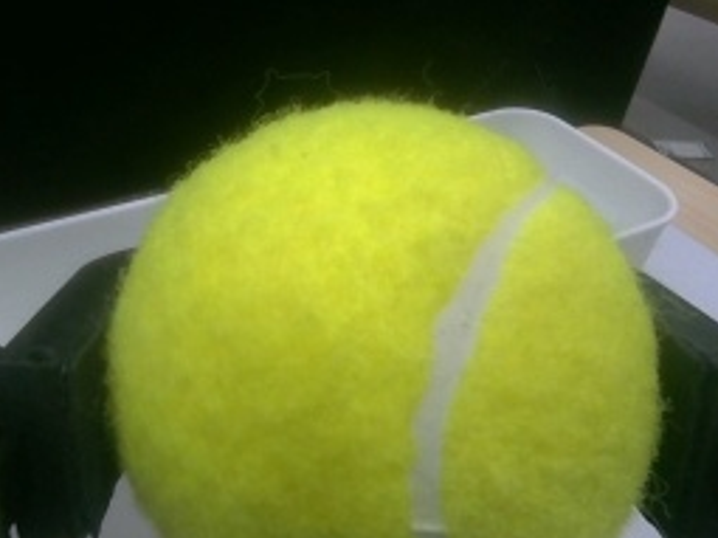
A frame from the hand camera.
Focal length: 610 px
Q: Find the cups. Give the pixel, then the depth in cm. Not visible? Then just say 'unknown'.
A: unknown
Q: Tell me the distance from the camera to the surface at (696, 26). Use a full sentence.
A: The z-distance from the camera to the surface at (696, 26) is 252.9 cm.
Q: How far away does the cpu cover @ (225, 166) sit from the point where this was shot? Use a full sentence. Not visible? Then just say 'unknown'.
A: unknown
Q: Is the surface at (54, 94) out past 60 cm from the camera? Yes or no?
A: Yes
